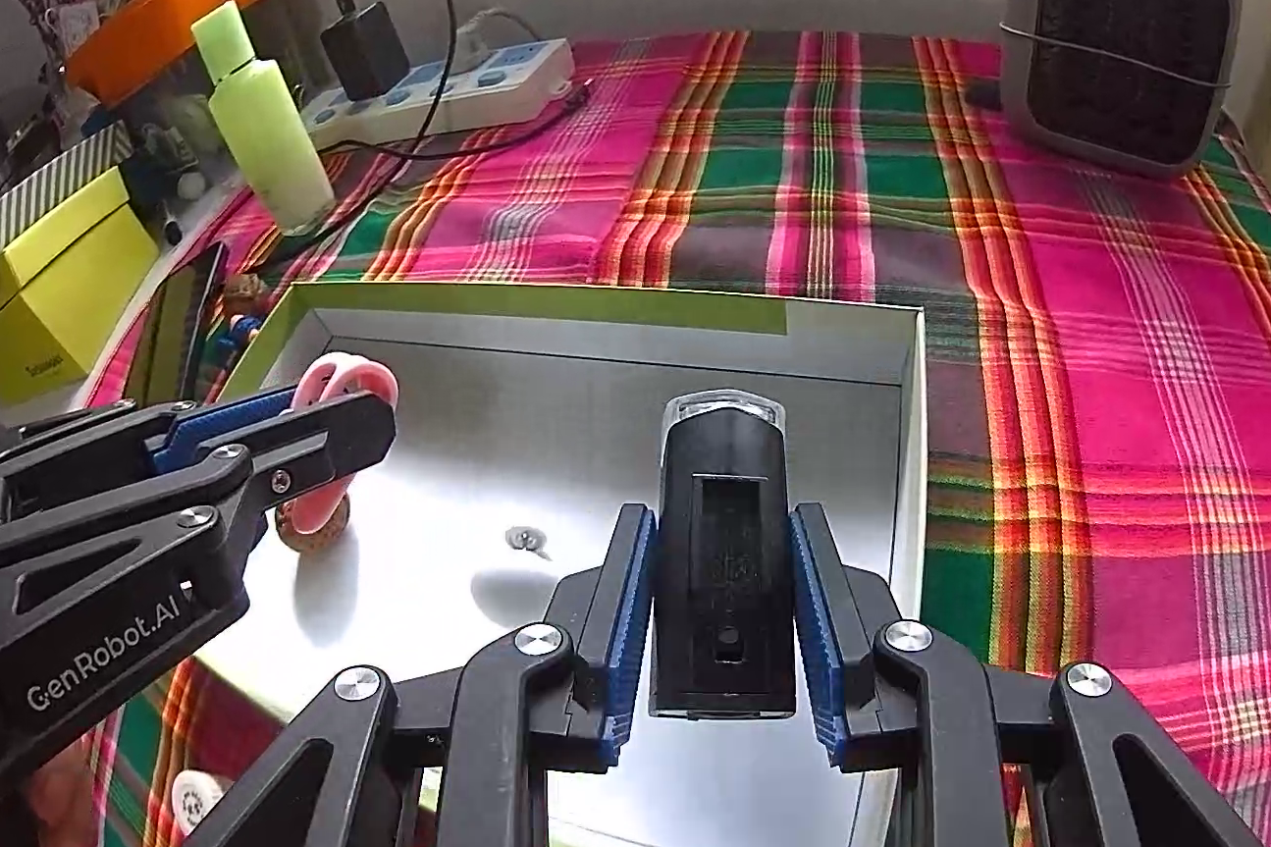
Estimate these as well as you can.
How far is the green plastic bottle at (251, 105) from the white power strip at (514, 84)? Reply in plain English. Estimated: 16 cm.
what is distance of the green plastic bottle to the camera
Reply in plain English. Around 24 cm.
